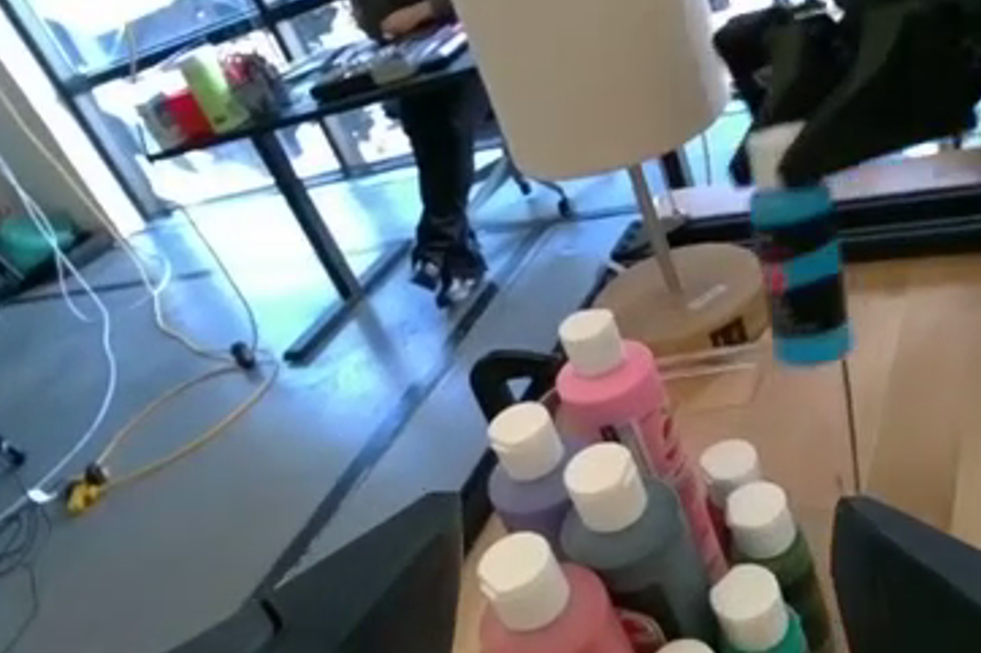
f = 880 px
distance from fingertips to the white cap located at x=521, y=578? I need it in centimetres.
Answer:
19.6 centimetres
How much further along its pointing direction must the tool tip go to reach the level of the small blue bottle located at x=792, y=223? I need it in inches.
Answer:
10.1 inches
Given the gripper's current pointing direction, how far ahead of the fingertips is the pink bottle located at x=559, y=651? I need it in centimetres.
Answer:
15.7 centimetres
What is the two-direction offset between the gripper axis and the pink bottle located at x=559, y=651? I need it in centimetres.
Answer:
left 1.2 centimetres / down 13.7 centimetres
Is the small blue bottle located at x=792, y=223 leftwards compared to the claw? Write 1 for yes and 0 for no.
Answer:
0
